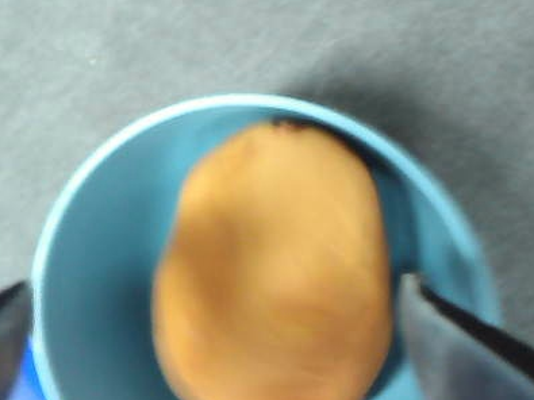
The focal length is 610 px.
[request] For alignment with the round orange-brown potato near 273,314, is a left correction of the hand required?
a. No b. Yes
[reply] a.
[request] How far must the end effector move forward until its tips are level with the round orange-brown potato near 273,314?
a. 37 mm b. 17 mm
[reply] b.
